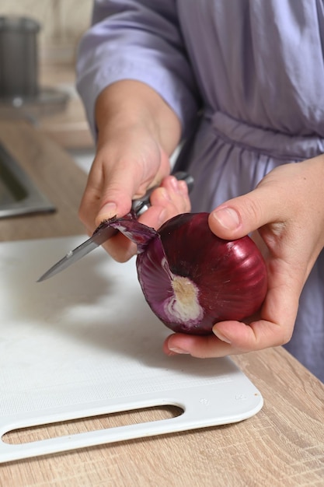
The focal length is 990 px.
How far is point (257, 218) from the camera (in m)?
0.639
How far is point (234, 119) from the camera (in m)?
0.857
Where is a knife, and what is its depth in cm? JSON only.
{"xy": [107, 232], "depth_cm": 69.2}
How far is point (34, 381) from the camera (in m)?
0.656
